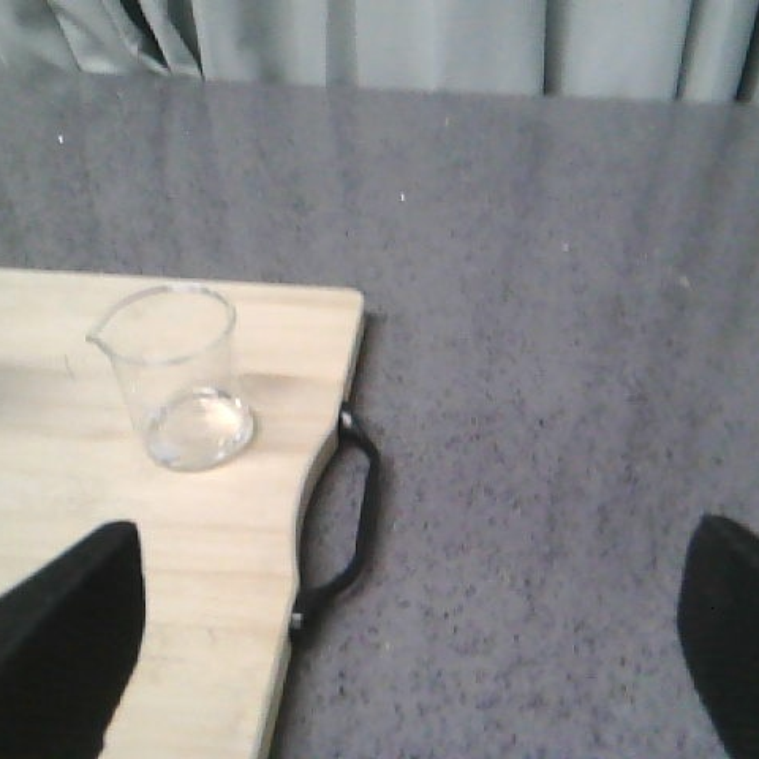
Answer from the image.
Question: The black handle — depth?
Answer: ~26.7 cm

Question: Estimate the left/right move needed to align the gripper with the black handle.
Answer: 3.8 cm to the left

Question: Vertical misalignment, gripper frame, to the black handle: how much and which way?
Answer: 10.0 cm down

